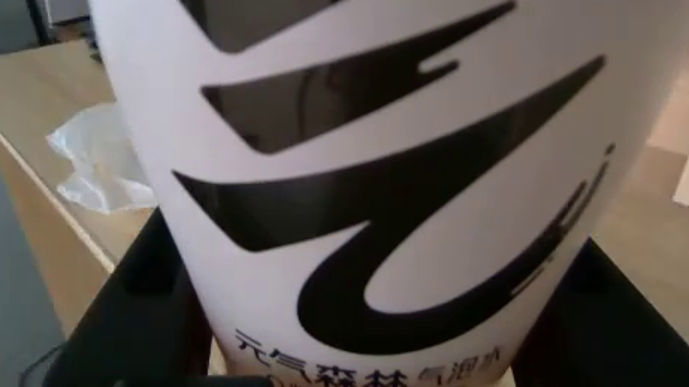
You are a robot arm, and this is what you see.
Q1. State how much farther from the camera the surface at <102, 142> is than the surface at <653, 274>. I need it in centimetres.
A1. 14.6

Q2. From the surface at <105, 251>, how far is the surface at <102, 142>? I need it in centimetres.
A2. 17.2

Q3. Which is more close to camera, the surface at <650, 330> or the surface at <142, 206>?
A3. surface at <650, 330>

Q4. How far off is the surface at <653, 274> from the surface at <142, 206>? I need it in centimetres.
A4. 39.0

Q5. Which has the larger distance to the camera, the surface at <656, 147> or the surface at <105, 251>?
A5. surface at <656, 147>

Q6. Find the depth of the surface at <138, 214>. I need it in centimetres.
A6. 39.6

Q7. Tell me how far it is between the surface at <656, 147> and the surface at <138, 214>. I need it in centimetres.
A7. 47.4

